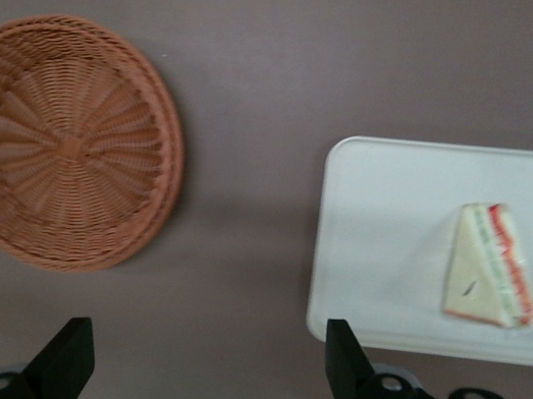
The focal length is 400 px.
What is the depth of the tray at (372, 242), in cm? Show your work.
Physical size ≈ 26.4 cm
Edge pixels: (435, 353), (452, 146)
Apparent size = √((452 - 435)² + (353 - 146)²) = 208 px
Distance from the camera = focal length × physical size / apparent size = 400 × 26.4 / 208 = 50.8 cm
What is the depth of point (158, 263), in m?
0.521
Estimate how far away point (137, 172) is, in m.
0.488
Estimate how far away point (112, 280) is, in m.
0.531
